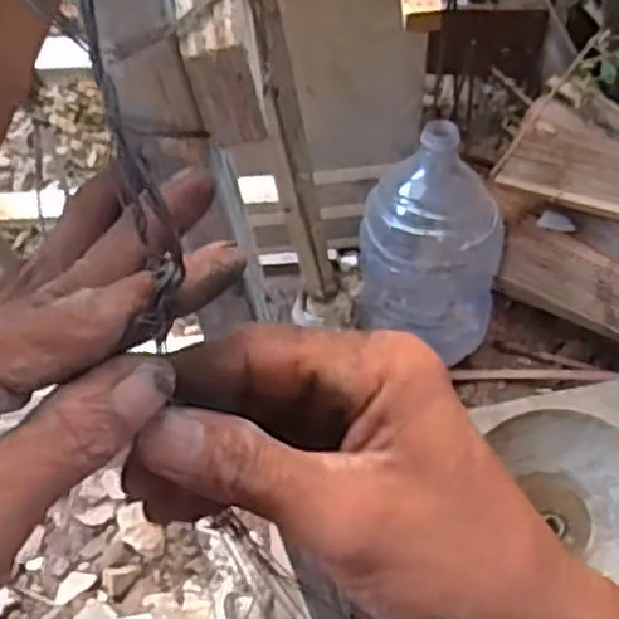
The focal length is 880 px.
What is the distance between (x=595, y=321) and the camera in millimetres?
1495

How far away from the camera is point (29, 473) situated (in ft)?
0.718

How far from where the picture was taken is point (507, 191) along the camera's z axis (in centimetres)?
173.6

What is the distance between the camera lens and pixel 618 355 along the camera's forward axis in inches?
67.71

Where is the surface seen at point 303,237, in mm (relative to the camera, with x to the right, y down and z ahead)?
(-6, -103, 1304)

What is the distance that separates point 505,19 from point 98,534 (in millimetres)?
1414

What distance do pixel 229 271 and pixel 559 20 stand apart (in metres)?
1.834

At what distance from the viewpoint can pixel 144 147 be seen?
28.2 cm

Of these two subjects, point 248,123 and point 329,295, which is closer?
point 248,123

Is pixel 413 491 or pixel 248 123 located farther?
pixel 248 123

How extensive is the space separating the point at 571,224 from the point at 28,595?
1.180 m

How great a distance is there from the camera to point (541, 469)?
1.496 meters

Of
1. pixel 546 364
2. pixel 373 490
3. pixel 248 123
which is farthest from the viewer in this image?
pixel 546 364

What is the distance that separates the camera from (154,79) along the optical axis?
0.878ft

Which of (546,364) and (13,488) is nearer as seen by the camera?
(13,488)

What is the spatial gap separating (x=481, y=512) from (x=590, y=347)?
5.121 ft

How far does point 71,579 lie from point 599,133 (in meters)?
1.224

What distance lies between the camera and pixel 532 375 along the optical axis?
5.553ft

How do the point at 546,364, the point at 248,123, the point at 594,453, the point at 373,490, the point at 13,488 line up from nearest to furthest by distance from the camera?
the point at 13,488 < the point at 373,490 < the point at 248,123 < the point at 594,453 < the point at 546,364

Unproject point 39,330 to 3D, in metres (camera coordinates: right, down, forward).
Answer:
(-0.068, 0.006, 0.228)

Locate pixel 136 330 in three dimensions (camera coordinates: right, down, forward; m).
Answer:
(-0.045, 0.006, 0.233)

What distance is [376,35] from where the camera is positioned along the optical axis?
1420mm

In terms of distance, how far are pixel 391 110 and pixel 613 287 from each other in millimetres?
490
